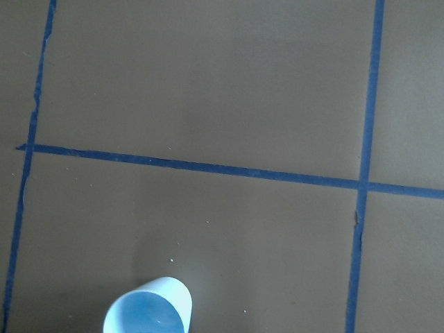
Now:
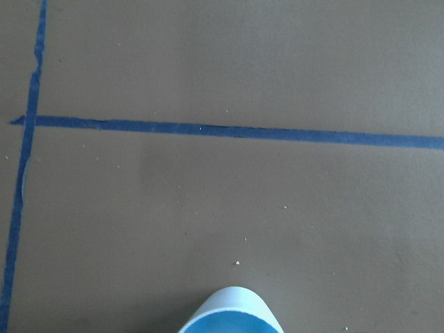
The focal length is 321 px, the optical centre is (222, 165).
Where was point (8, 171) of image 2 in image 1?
[13, 184]
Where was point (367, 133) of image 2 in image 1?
[269, 170]
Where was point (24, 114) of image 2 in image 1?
[26, 142]
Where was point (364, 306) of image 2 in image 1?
[258, 296]
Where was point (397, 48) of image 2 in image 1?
[297, 108]
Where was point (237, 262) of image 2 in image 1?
[171, 260]
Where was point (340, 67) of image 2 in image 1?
[254, 120]
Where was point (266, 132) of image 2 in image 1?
[197, 166]
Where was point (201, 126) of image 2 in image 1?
[151, 158]
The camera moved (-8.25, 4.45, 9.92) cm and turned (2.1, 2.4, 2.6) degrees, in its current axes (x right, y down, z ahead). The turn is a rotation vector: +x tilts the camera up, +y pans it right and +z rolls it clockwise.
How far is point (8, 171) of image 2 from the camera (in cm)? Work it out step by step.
Same point in image 1: (13, 184)
Lens distortion: small
Without the rotation = (13, 184) rotated by (-2.1, -2.4, -2.6) degrees = (-6, 207)
Shift in y = 207 − 171 = 36 px
Pixels from centre = 207 − 165 = 42 px
Depth = (focal length × move down − pixels from centre × move ahead) ÷ shift = (321 × 4.45 − 42 × 9.92) ÷ 36 = (1428.45 − 416.64) ÷ 36 = 1011.81 ÷ 36 = 28.1 cm
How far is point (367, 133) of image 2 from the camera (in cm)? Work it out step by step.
Same point in image 1: (269, 170)
Lens distortion: small
Without the rotation = (269, 170) rotated by (-2.1, -2.4, -2.6) degrees = (256, 180)
Shift in x = 256 − 367 = -111 px
Pixels from centre = 256 − 222 = 34 px
Depth = (focal length × move right − pixels from centre × move ahead) ÷ shift = (321 × (-8.25) − 34 × 9.92) ÷ (-111) = (-2648.25 − 337.28) ÷ (-111) = -2985.53 ÷ (-111) = 26.9 cm
